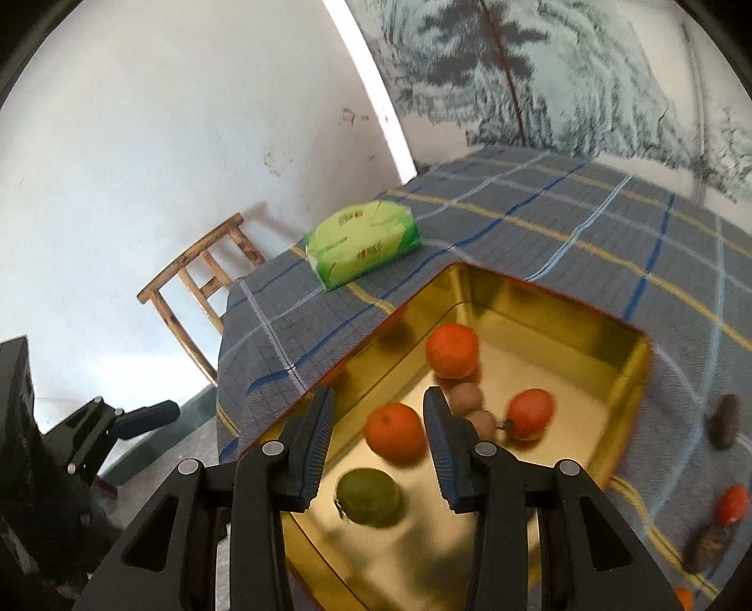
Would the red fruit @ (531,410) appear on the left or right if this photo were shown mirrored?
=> Left
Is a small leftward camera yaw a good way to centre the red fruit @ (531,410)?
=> No
